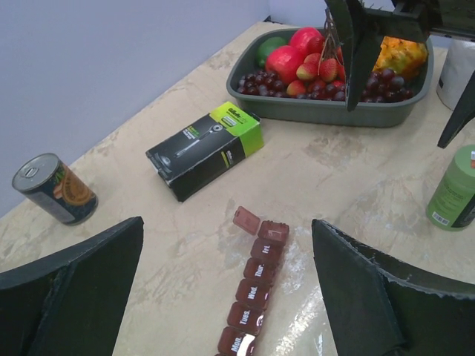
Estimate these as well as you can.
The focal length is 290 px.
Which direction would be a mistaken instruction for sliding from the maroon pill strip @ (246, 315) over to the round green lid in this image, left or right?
left
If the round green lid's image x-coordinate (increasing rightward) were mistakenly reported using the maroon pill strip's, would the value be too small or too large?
too small
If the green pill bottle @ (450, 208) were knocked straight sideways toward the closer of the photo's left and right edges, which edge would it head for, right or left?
right
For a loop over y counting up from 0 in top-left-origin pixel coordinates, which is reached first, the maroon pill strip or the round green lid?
the round green lid
